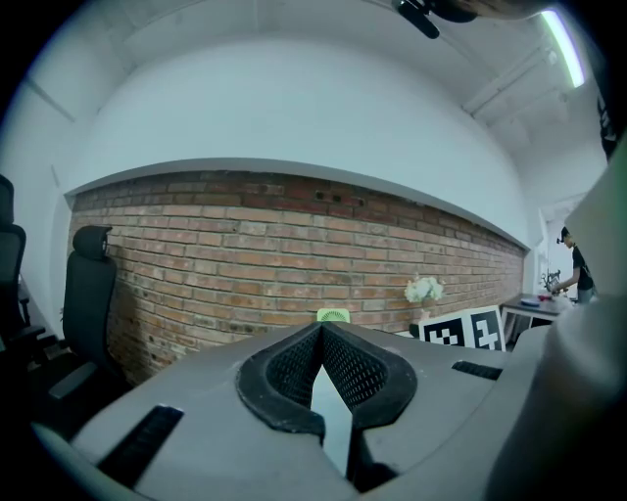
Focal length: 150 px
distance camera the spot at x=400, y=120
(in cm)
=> 56.5
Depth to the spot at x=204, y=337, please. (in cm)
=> 49.1
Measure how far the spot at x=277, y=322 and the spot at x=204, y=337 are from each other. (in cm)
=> 34.4
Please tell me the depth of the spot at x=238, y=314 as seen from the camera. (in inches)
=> 20.8
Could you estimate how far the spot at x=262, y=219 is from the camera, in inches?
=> 22.6
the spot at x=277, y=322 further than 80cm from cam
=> no
